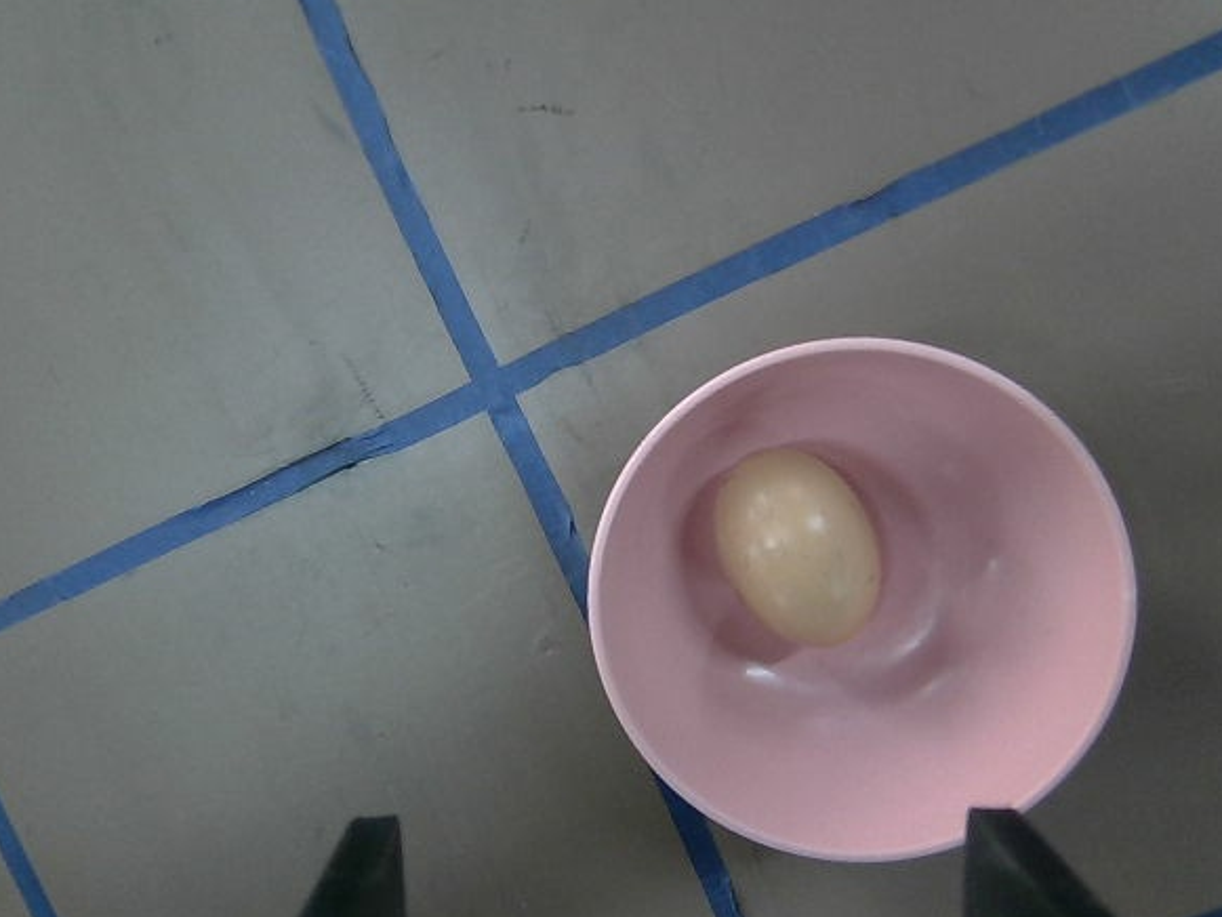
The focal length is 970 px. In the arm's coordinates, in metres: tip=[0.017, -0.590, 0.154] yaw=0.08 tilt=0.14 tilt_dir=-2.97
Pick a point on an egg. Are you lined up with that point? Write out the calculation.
Egg: at (798, 549)
Where the gripper would land: (704, 626)
Gap right in the picture ≈ 0.026 m
Gap up in the picture ≈ 0.029 m
Picture right, in the arm's axes = (cos(yaw), sin(yaw)) = (cos(0.08), sin(0.08)) = (0.997, 0.080)
Picture up, in the arm's axes = (-sin(yaw), cos(yaw)) = (-0.080, 0.997)
Move = gap right × picture right + gap up × picture up = 0.026 × (0.997, 0.080) + 0.029 × (-0.080, 0.997) = (0.024, 0.031) m
New position = tip + move = (0.017, -0.590) + (0.024, 0.031) = (0.041, -0.559) m
Distance to move = √(0.024² + 0.031²) = 0.039 m
Lined up (within 0.02 m)? 0.039 ≥ 0.02, so no
